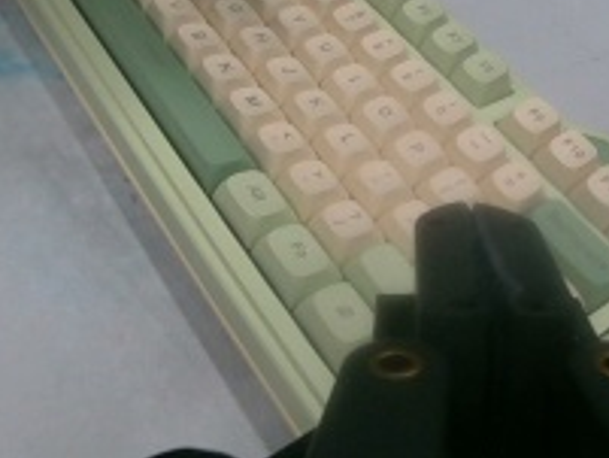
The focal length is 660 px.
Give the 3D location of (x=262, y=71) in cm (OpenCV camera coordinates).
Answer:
(-1.4, -5.5, 23.8)

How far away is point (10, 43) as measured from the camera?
27.4cm

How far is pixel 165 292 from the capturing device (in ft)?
0.69

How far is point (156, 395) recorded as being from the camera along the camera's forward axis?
18.9 centimetres

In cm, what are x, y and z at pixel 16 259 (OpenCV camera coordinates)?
(-8.4, 0.9, 21.2)

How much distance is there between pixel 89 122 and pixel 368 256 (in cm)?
12.2

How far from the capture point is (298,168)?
207mm

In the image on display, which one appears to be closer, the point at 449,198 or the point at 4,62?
the point at 449,198

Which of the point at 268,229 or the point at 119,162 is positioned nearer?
the point at 268,229

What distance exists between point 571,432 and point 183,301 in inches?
6.07

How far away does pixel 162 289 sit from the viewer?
21.0 cm

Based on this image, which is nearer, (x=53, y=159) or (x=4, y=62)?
(x=53, y=159)

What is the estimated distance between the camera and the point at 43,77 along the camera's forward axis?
264 millimetres

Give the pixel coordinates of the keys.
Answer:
(277, 92)

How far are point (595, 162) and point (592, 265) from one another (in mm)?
45

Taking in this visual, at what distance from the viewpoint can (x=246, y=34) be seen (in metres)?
0.24

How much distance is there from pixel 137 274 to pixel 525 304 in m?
0.15

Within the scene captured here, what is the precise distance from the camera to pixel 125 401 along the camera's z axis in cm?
18.7
